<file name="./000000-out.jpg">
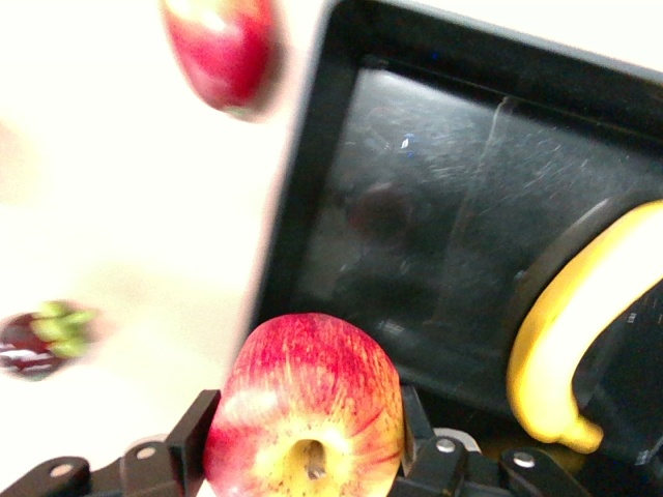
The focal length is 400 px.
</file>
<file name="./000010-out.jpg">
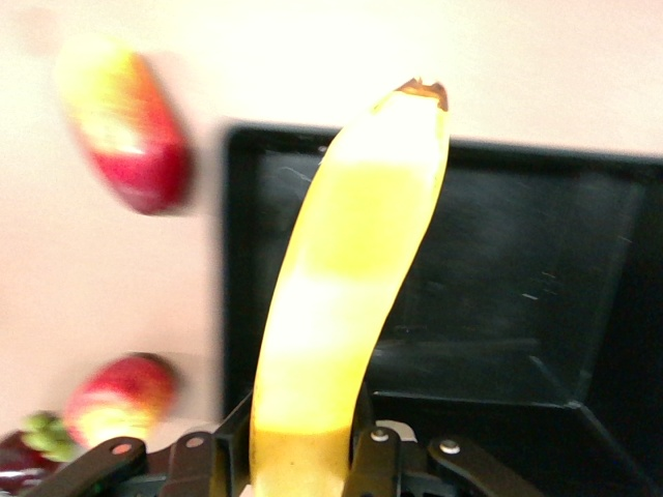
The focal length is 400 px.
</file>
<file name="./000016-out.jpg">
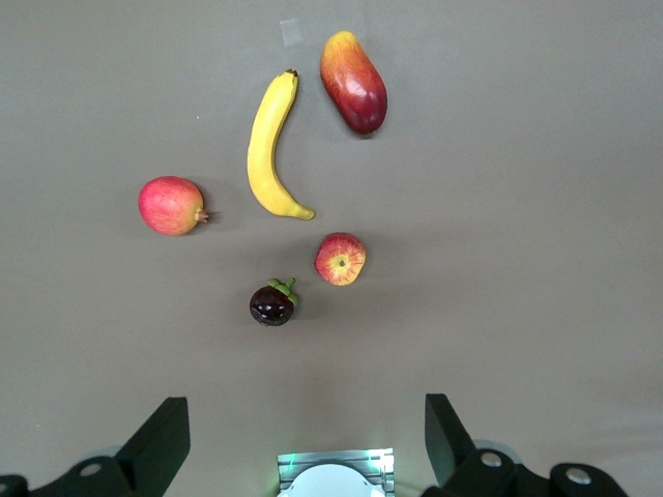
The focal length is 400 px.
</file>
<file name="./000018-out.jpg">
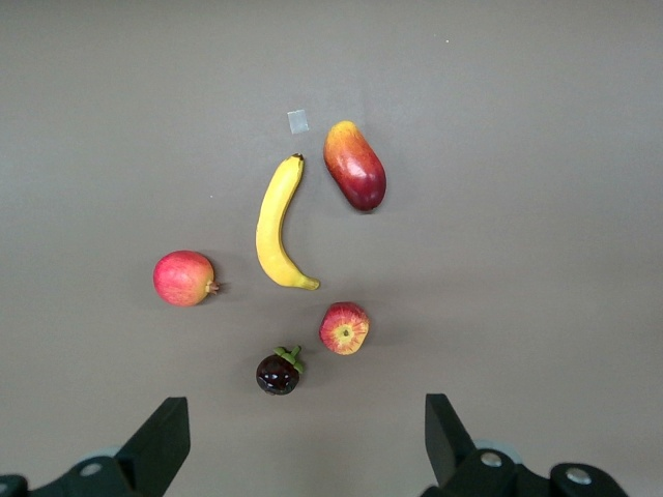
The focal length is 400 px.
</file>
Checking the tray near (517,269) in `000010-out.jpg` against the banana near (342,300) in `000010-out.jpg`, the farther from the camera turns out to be the tray.
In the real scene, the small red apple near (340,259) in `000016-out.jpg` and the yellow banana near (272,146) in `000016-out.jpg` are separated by 16.9 centimeters, point to point.
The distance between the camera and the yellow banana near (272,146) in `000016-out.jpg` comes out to 51.6 centimeters.
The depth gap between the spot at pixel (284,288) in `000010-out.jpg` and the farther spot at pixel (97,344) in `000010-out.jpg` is 25.3 centimeters.
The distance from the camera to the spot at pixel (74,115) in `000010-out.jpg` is 26.4 centimeters.
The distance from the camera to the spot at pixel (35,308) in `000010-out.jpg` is 35.3 centimeters.
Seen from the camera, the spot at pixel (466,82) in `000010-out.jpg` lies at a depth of 30.0 centimeters.
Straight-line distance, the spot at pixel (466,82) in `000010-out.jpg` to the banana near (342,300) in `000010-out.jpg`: 25.6 centimeters.
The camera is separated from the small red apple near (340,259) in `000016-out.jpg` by 51.9 centimeters.
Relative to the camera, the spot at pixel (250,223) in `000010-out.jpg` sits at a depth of 31.0 centimeters.
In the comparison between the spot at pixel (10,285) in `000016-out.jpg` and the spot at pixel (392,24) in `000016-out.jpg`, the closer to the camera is the spot at pixel (392,24) in `000016-out.jpg`.
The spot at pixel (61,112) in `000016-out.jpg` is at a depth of 52.6 centimeters.
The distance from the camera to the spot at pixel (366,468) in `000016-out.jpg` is 68.9 centimeters.
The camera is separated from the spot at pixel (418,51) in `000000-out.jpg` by 21.9 centimeters.
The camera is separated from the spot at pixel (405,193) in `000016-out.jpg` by 55.7 centimeters.
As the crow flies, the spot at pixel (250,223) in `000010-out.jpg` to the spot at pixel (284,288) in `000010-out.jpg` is 20.9 centimeters.
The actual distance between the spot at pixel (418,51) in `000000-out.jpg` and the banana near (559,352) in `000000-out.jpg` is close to 20.6 centimeters.
